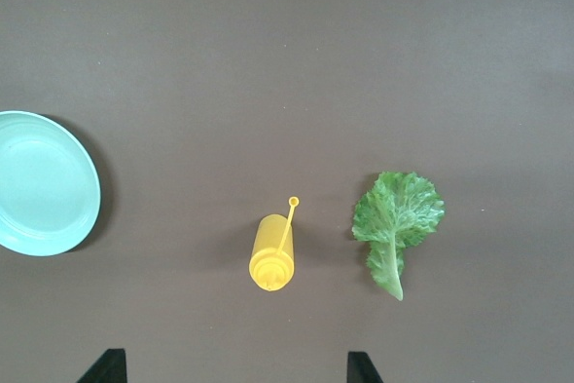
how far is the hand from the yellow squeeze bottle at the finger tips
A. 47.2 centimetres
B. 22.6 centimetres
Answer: B.
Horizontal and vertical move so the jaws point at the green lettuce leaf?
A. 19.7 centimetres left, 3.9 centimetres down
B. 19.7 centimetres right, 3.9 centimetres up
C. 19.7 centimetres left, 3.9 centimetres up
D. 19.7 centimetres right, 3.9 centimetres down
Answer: B.
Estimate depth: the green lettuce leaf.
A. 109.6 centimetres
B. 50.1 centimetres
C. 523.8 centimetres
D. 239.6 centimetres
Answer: B.
